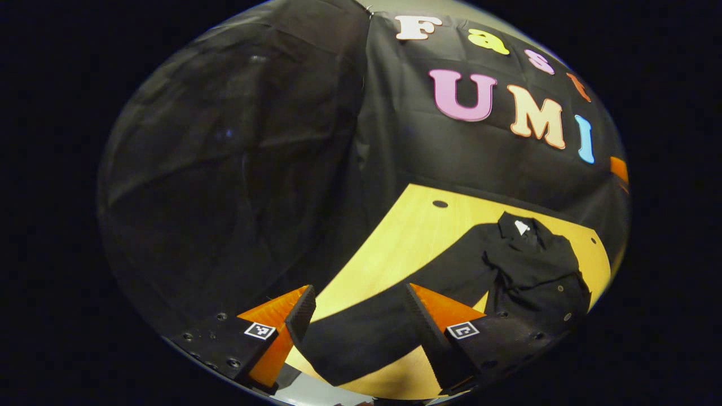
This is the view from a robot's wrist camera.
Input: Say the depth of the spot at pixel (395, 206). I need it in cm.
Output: 51.0 centimetres.
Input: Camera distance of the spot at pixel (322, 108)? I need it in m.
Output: 0.467 metres.
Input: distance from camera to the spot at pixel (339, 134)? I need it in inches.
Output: 24.3 inches.
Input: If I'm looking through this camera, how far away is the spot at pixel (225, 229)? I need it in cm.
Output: 26.4 centimetres.
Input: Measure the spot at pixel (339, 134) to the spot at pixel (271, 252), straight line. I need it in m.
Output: 0.509 metres.
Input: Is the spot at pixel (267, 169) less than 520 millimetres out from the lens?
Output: Yes.
